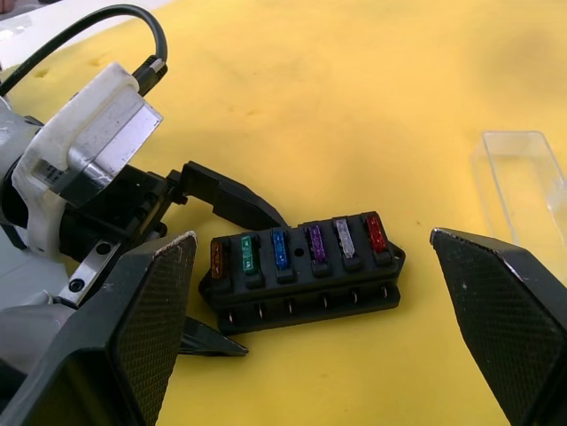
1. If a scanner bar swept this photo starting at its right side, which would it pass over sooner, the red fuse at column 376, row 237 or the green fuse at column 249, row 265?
the red fuse
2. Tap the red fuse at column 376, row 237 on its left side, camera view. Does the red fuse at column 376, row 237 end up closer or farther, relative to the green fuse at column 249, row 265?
farther
